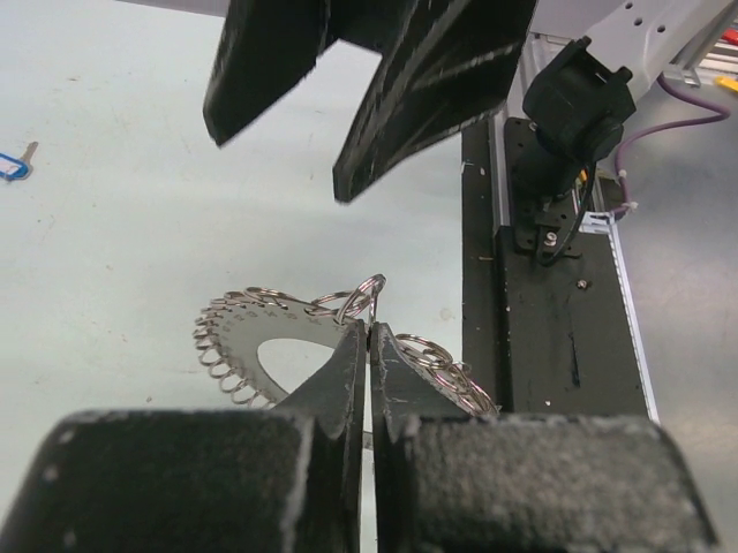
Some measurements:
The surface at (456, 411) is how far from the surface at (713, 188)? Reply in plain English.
The distance of the surface at (713, 188) from the surface at (456, 411) is about 24.4 inches.
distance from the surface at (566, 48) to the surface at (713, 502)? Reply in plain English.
Going straight from the surface at (566, 48) to the surface at (713, 502) covers 15.3 inches.
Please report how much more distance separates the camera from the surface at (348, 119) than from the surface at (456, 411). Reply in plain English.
Subtracting the depth of the surface at (456, 411) from that of the surface at (348, 119) gives 18.0 inches.
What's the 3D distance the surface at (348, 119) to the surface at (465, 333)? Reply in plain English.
The estimated distance from the surface at (465, 333) to the surface at (348, 119) is 11.5 inches.
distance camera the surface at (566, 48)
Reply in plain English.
The surface at (566, 48) is at a depth of 15.1 inches.
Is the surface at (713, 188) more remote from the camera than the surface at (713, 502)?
Yes.
